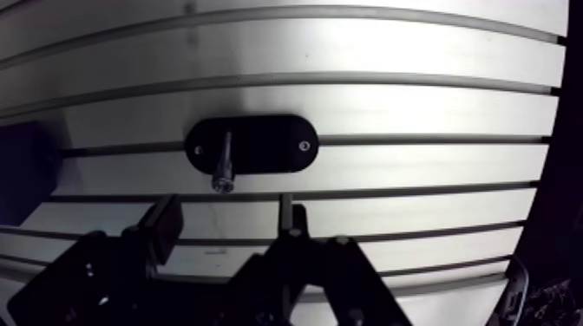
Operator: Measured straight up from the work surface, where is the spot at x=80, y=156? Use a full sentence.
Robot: Relative to the work surface, the height of the spot at x=80, y=156 is 0.000 m.
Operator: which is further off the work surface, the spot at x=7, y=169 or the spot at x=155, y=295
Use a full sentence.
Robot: Of the spot at x=7, y=169 and the spot at x=155, y=295, the spot at x=155, y=295 is higher.
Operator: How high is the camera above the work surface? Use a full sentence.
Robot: The camera is 0.244 m above the work surface.
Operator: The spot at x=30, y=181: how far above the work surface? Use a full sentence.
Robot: Measured up from the work surface, the spot at x=30, y=181 is at 0.036 m.
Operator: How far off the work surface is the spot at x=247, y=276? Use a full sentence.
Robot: The spot at x=247, y=276 is 0.169 m above the work surface.
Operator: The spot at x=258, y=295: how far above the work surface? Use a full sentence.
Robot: Relative to the work surface, the height of the spot at x=258, y=295 is 0.178 m.
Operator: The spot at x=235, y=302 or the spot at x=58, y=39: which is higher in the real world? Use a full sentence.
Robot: Of the spot at x=235, y=302 and the spot at x=58, y=39, the spot at x=235, y=302 is higher.
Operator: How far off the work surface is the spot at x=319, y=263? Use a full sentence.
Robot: Measured up from the work surface, the spot at x=319, y=263 is at 0.149 m.
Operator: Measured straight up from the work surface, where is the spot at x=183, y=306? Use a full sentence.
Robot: The spot at x=183, y=306 is 0.181 m above the work surface.
